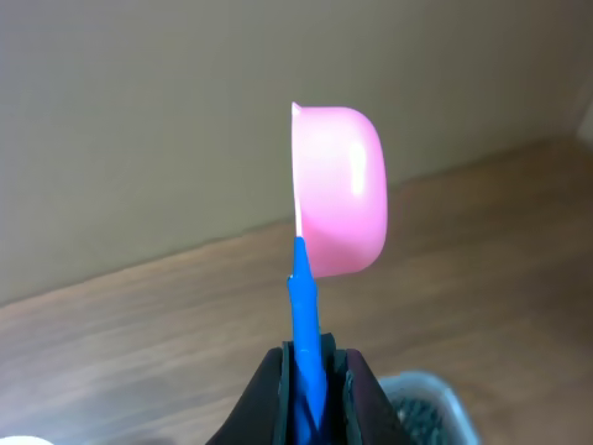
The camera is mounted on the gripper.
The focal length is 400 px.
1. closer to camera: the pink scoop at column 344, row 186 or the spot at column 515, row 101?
The pink scoop at column 344, row 186, by the look of it.
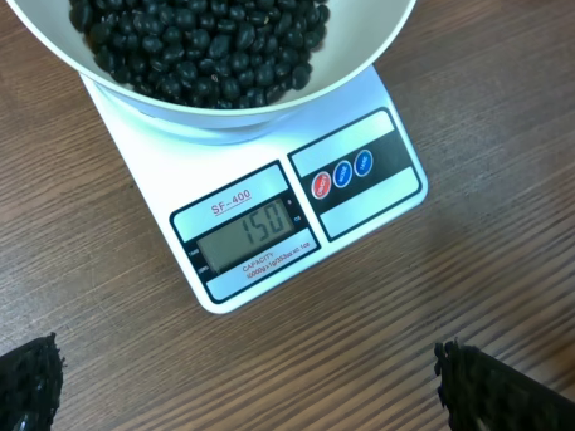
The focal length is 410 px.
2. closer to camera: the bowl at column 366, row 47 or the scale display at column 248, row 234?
The bowl, by the look of it.
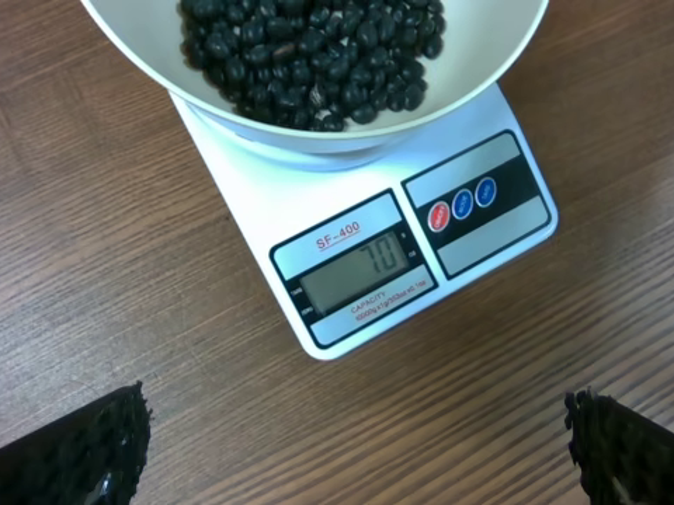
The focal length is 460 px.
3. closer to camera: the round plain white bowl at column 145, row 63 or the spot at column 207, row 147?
The round plain white bowl at column 145, row 63, by the look of it.
